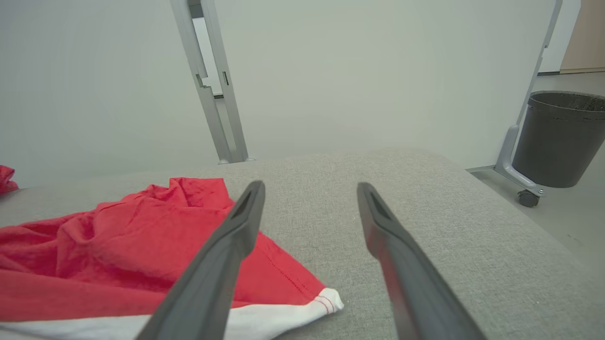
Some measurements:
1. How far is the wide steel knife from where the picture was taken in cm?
I can't answer that: there isn't a wide steel knife in the photo.
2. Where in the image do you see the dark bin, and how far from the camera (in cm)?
[562, 136], 74.5 centimetres
